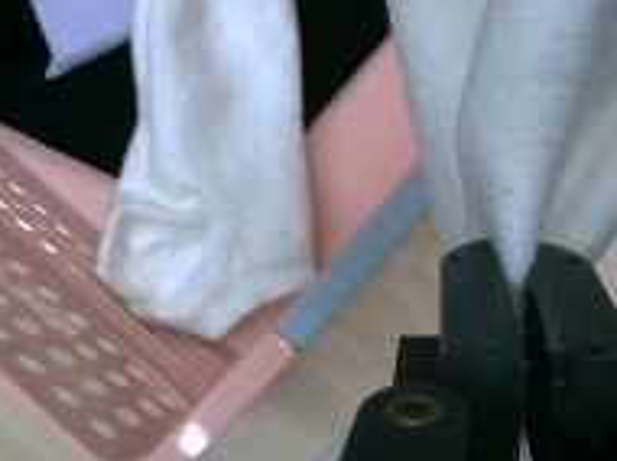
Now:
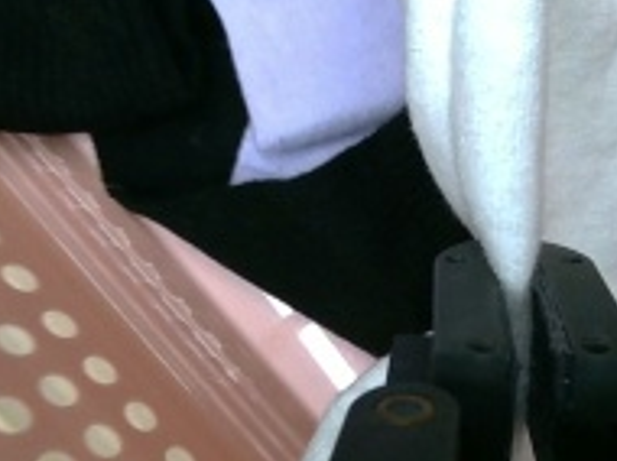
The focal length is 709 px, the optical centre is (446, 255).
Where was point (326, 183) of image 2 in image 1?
[95, 71]
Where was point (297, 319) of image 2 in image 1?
[97, 181]
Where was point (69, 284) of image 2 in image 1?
out of view
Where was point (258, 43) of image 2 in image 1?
[50, 4]
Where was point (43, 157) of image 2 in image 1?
out of view
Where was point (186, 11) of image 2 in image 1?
out of view
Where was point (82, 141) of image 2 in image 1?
out of view
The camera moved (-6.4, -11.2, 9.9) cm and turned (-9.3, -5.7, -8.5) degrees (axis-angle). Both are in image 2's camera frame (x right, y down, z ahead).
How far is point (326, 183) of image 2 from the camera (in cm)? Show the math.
Same point in image 1: (95, 71)
Lens distortion: small
Corrected for the turn = (95, 71) rotated by (9.3, 5.7, 8.5) degrees = (200, -94)
Parallax in y = -94 − 183 = -277 px
Pixels from centre = -94 − 255 = -349 px
Depth = (focal length × move down − pixels from centre × move ahead) / parallax = (709 × (-11.2) − (-349) × 9.9) / (-277) = (-7940.8 − (-3455.1)) / (-277) = -4485.7 / (-277) = 16.2 cm
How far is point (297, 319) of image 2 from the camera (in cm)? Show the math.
Same point in image 1: (97, 181)
Lens distortion: small
Corrected for the turn = (97, 181) rotated by (9.3, 5.7, 8.5) degrees = (193, 22)
Parallax in y = 22 − 319 = -297 px
Pixels from centre = 22 − 255 = -233 px
Depth = (focal length × move down − pixels from centre × move ahead) / parallax = (709 × (-11.2) − (-233) × 9.9) / (-297) = (-7940.8 − (-2306.7)) / (-297) = -5634.1 / (-297) = 19.0 cm
